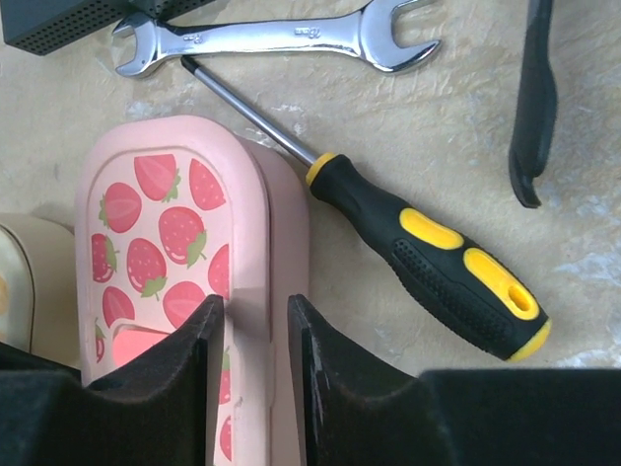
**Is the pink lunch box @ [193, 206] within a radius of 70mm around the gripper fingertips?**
Yes

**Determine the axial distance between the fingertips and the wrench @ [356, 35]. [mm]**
101mm

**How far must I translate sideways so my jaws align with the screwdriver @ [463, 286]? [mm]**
69mm right

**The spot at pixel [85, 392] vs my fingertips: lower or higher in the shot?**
Lower

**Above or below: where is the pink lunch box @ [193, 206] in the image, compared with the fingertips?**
Above

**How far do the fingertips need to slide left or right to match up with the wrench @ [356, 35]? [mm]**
42mm right

